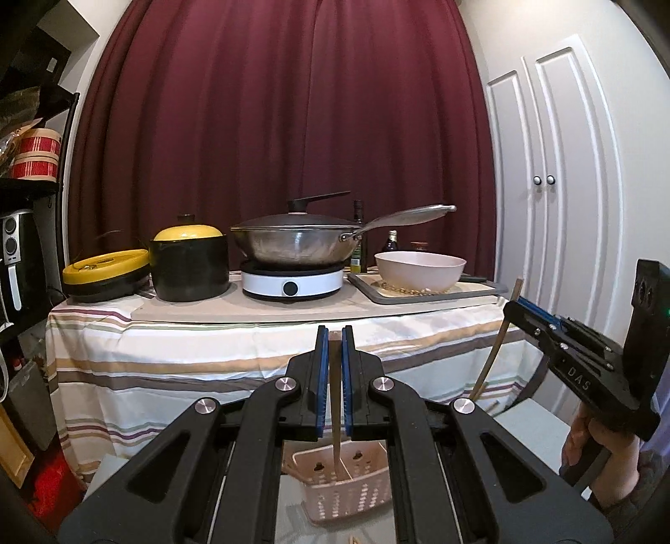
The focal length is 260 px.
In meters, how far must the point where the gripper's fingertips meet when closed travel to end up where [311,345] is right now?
0.33

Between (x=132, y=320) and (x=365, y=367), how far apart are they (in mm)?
550

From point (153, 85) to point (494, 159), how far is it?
1512 mm

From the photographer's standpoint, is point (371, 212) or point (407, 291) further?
point (371, 212)

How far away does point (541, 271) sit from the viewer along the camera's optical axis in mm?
769

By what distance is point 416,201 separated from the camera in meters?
0.98

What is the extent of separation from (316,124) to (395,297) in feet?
2.22

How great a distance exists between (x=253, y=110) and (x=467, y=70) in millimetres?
913

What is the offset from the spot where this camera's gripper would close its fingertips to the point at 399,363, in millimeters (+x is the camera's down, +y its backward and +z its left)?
(140, -323, -121)

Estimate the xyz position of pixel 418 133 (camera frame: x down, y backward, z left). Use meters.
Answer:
(-0.563, -0.917, -0.344)

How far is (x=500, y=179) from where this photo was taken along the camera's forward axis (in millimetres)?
949

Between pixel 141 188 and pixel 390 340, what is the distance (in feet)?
3.19

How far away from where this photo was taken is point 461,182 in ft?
2.91

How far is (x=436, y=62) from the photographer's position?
0.80 meters

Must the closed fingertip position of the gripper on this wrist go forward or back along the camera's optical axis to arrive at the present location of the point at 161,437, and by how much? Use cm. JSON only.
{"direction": "back", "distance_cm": 8.4}

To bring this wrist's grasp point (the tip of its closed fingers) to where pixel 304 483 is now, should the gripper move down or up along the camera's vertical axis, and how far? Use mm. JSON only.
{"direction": "down", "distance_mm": 206}

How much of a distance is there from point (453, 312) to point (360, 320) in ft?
0.70

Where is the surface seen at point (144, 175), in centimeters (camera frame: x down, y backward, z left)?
(-35.1, -71.7, 70.9)

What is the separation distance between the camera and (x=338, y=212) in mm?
906

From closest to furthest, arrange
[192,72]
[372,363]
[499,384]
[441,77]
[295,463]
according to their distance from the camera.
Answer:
[372,363]
[295,463]
[499,384]
[192,72]
[441,77]

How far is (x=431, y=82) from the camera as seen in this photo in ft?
2.85

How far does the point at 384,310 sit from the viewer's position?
1.737 feet

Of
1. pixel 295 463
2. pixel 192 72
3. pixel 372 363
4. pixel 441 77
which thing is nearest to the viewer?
pixel 372 363

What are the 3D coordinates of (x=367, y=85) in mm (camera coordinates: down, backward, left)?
(-743, -838, -130)

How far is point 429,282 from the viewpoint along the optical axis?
0.54 m

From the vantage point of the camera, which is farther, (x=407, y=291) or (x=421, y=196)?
(x=421, y=196)
